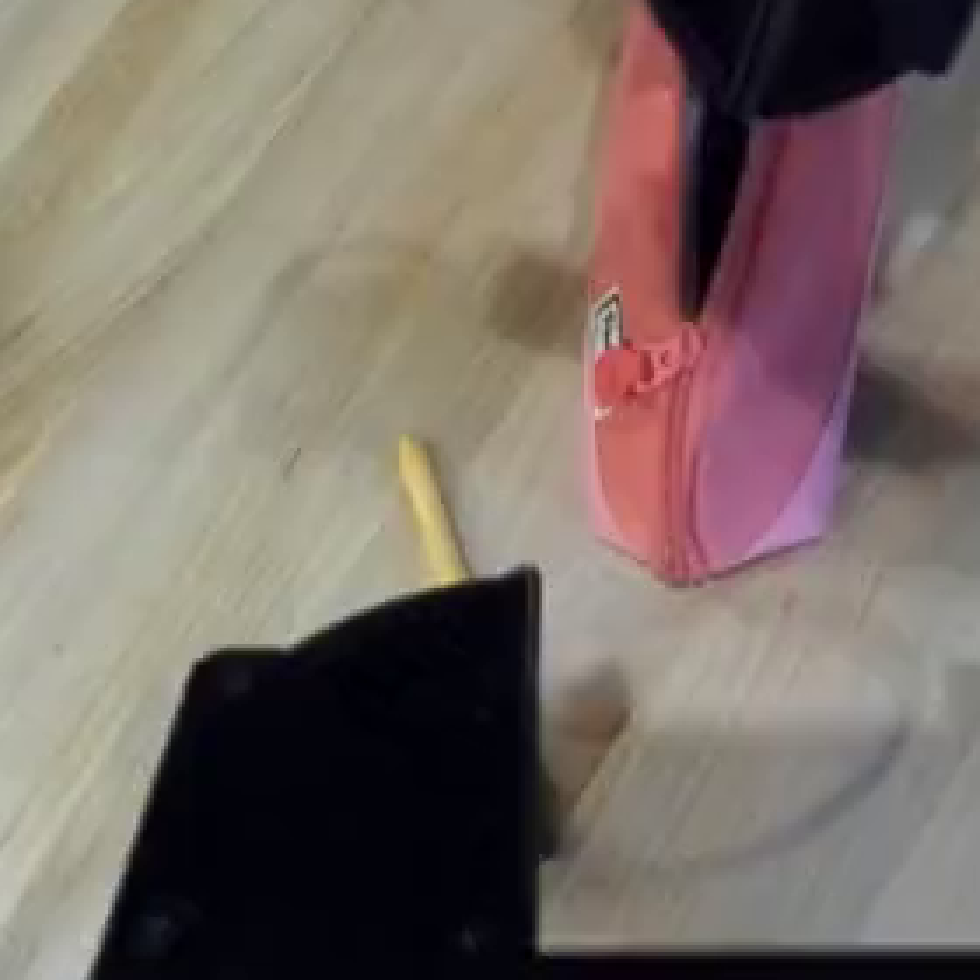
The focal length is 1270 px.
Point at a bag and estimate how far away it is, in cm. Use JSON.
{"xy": [719, 379], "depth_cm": 33.7}
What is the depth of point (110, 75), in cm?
49.8
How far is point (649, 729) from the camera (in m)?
0.401
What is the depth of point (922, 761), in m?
0.386
